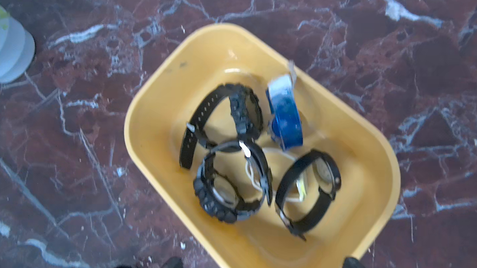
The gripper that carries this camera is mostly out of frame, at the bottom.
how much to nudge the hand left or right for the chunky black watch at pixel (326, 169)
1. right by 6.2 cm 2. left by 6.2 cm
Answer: 1.
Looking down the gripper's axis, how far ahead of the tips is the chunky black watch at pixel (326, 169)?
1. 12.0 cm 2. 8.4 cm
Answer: 1.
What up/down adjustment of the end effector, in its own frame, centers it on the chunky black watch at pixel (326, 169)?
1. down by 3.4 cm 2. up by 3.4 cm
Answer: 1.
